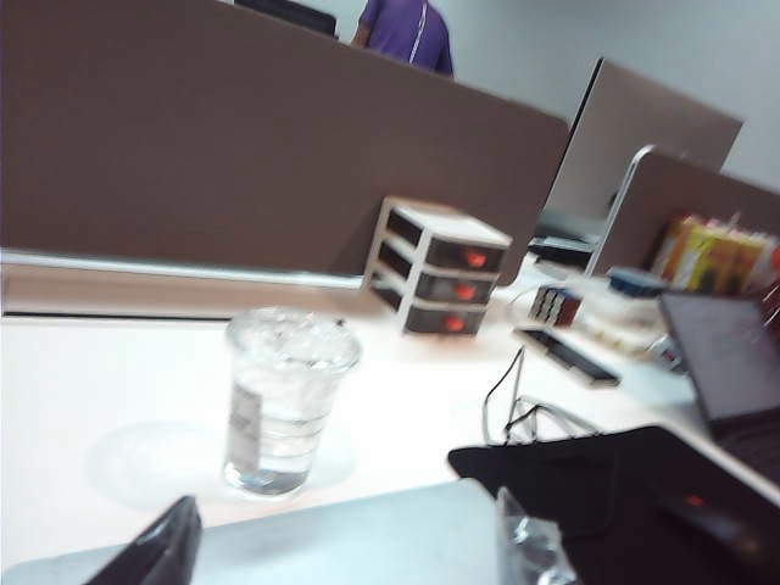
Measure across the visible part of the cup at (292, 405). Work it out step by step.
Physical span ≈ 13.4 cm
Edge pixels: (291, 492), (294, 310)
Apparent span = √((294 - 291)² + (492 - 310)²) = 182 px
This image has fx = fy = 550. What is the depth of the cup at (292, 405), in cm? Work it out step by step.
Distance from the camera = focal length · physical span / apparent span = 550 · 13.4 / 182 = 40.5 cm
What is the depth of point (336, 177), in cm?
77.6
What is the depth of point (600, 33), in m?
2.39
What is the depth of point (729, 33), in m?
1.99
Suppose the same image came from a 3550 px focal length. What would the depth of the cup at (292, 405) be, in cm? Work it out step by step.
Distance from the camera = focal length · physical span / apparent span = 3550 · 13.4 / 182 = 261.4 cm
